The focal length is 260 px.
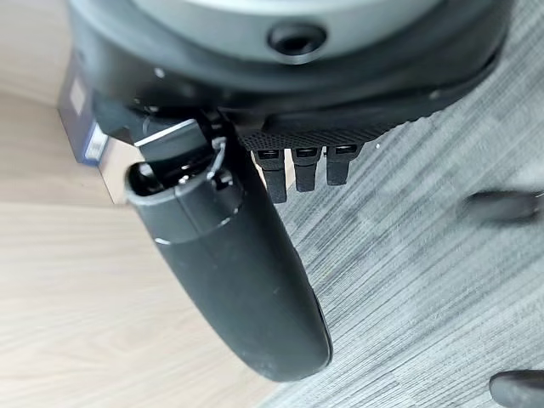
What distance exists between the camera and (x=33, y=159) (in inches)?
15.98

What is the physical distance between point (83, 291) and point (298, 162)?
14.15 inches

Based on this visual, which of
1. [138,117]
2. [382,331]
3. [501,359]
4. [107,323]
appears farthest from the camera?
[382,331]

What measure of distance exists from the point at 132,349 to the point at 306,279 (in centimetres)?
38.1

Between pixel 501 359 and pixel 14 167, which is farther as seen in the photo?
pixel 501 359

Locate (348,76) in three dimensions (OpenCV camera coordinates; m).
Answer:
(0.014, -0.024, 0.045)

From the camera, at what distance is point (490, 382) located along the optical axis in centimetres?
48.0

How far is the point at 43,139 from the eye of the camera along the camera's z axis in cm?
44.5

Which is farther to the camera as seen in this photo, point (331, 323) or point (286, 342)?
point (331, 323)

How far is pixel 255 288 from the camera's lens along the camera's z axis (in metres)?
0.057

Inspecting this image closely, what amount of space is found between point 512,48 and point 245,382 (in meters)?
0.775

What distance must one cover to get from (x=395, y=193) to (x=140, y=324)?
559 mm

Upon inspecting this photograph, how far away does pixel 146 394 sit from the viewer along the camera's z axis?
1.100ft

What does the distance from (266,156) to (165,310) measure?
37.5cm

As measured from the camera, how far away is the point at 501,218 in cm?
48.0

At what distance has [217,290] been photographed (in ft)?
0.183

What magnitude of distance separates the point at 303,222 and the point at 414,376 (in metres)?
0.426

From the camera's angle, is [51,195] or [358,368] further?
[358,368]

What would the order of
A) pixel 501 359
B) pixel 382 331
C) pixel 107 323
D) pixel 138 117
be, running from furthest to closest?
pixel 382 331
pixel 501 359
pixel 107 323
pixel 138 117

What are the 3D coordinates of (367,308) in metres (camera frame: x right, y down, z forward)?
(0.230, 0.231, 0.618)

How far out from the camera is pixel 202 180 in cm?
4.8

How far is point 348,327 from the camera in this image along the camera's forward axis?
64.4 centimetres

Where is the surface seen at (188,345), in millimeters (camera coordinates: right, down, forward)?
(-131, 208, 404)
